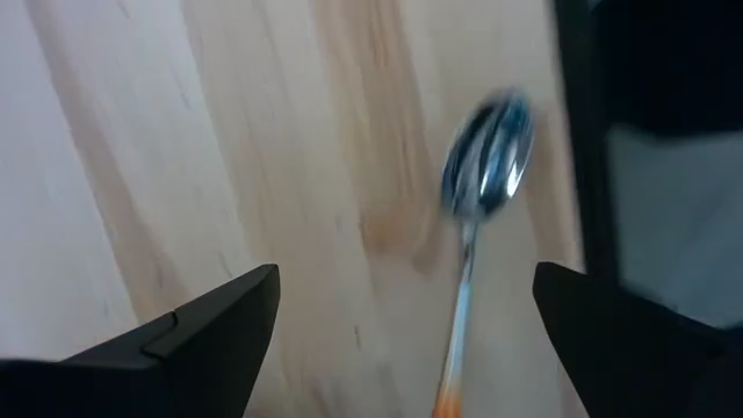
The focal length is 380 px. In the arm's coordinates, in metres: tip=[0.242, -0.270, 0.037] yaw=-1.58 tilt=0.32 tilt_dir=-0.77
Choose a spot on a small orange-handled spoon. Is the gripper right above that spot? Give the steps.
Small orange-handled spoon: pixel (475, 221)
Going straight down, the gripper lands at: (374, 244)
Offset right in the image ≈ 0.044 m
Offset up in the image ≈ 0.009 m
Image right, in the arm's axes = (cos(yaw), sin(yaw)) = (cos(-1.58), sin(-1.58)) = (-0.009, -1.000)
Image up, in the arm's axes = (-sin(yaw), cos(yaw)) = (1.000, -0.009)
Move = offset right × image right + offset up × image up = 0.044 × (-0.009, -1.000) + 0.009 × (1.000, -0.009) = (0.009, -0.044) m
Goal = tip + move = (0.242, -0.270) + (0.009, -0.044) = (0.251, -0.314) m
Length of the move = √(0.009² + (-0.044)²) = 0.045 m
Lined up (within 0.02 m)? 0.045 ≥ 0.02, so no
